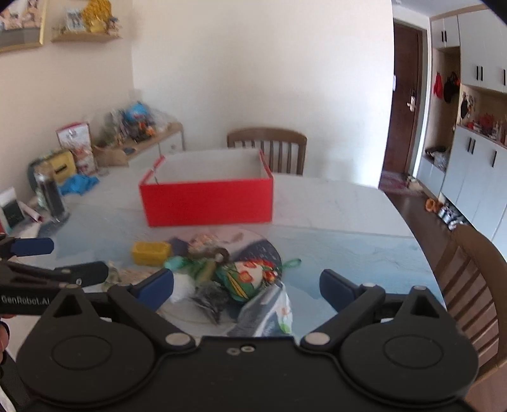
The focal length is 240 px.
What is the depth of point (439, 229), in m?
1.743
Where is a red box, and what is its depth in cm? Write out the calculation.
Pixel: (226, 186)
Edges: (139, 190), (273, 184)
Apparent size = √((273 - 139)² + (190 - 184)²) = 134 px
Physical size ≈ 27.6 cm
Distance from the camera = focal length × physical size / apparent size = 240 × 27.6 / 134 = 49.4 cm
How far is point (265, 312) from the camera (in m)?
0.249
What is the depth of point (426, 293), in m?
0.070
